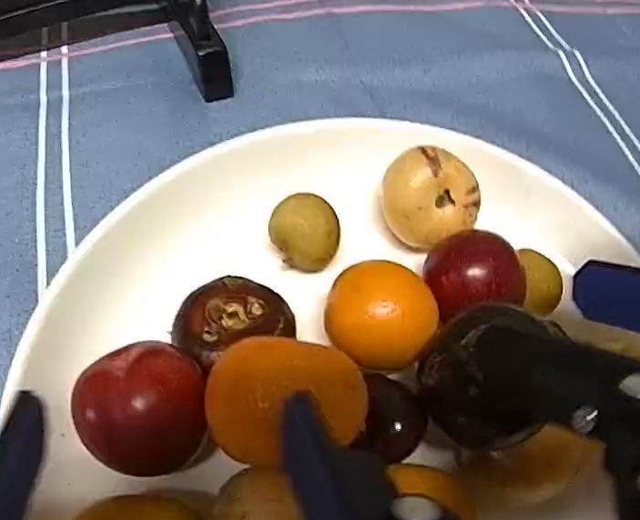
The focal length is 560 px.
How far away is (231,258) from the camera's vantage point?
0.209 m

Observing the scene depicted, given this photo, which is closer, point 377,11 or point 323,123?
point 323,123

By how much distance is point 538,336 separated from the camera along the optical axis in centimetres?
12.7

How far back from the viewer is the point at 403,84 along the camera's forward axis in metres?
0.289

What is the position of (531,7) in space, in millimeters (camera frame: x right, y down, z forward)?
(155, -166, 337)

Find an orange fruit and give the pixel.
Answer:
[279, 401]

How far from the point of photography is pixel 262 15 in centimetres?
31.7

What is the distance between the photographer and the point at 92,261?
7.03 inches

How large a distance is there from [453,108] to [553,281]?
11.4 cm

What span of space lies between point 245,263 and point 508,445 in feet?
0.379

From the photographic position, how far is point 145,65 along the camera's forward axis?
294mm

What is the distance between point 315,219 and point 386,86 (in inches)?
4.73

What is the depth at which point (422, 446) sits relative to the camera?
18.3 centimetres

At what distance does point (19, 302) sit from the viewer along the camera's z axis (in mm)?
199

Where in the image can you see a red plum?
[137, 405]

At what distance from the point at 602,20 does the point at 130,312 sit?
0.375 meters

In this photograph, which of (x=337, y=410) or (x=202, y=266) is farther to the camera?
(x=202, y=266)

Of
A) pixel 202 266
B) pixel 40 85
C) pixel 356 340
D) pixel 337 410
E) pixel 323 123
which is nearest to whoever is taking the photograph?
pixel 337 410

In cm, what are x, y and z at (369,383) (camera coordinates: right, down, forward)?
(1.7, 3.8, 17.2)
